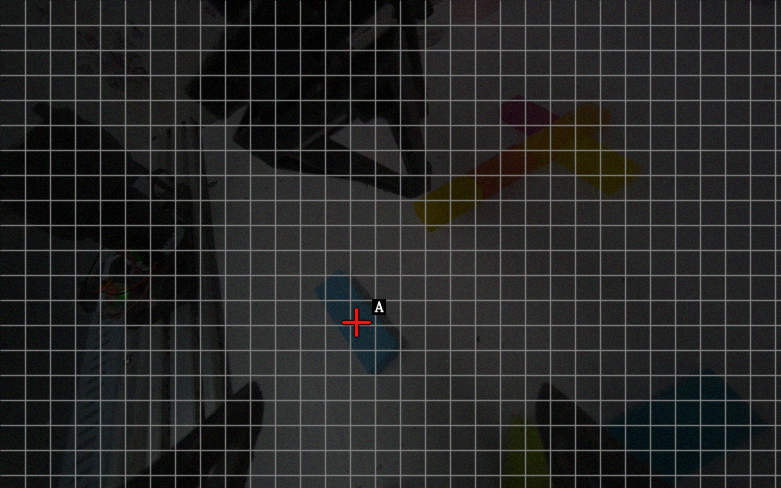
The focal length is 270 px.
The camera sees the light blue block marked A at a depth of 22 centimetres.
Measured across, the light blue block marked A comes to 3 centimetres.
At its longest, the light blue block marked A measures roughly 9 centimetres.
